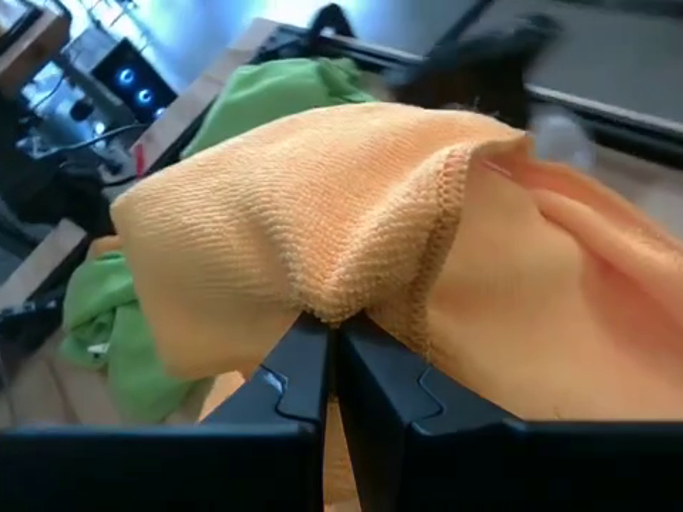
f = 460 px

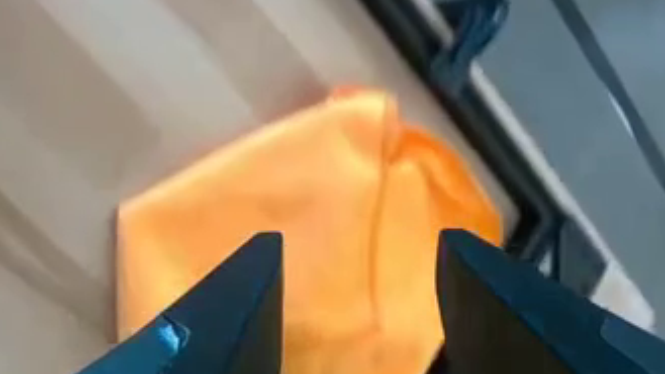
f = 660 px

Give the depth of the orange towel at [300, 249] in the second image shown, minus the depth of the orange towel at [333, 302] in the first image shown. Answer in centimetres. 25.0 cm.
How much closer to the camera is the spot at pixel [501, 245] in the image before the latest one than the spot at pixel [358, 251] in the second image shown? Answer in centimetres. 20.8 cm.
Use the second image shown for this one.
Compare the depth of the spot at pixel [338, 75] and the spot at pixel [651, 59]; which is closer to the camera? The spot at pixel [338, 75].
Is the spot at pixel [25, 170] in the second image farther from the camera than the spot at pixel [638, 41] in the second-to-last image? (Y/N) N.
